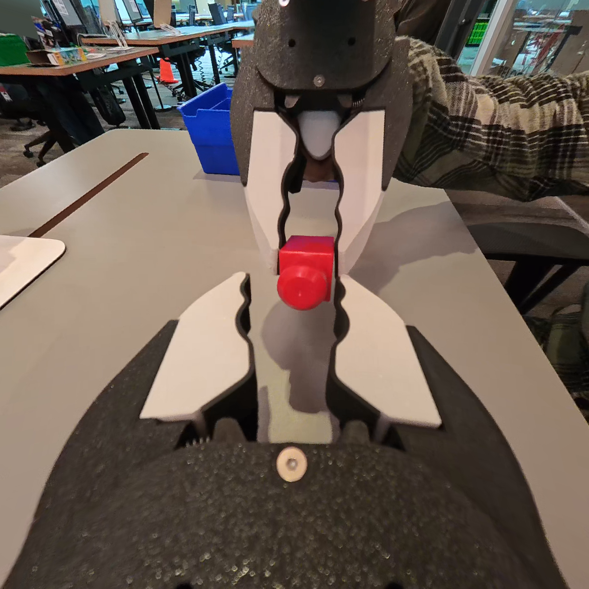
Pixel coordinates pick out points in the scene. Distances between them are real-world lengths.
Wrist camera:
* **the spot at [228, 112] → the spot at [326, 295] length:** 37.6 centimetres
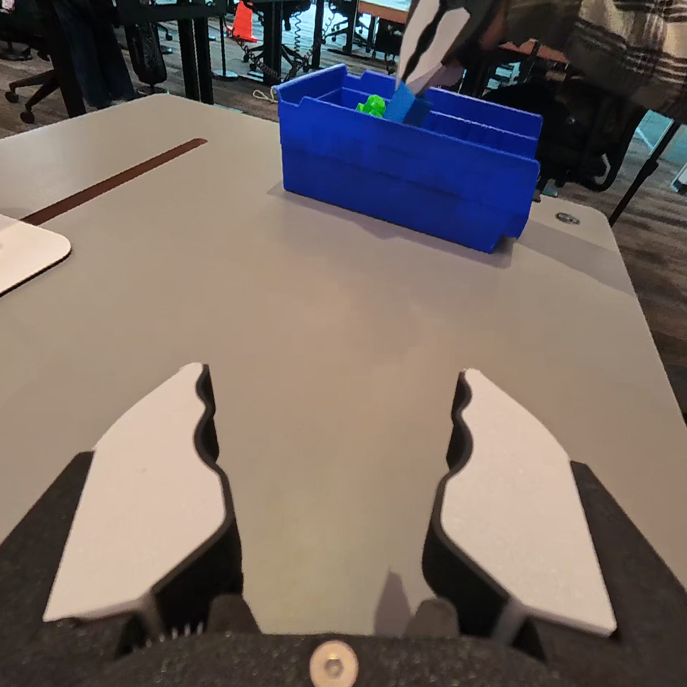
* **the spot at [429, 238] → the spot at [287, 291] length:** 20.8 centimetres
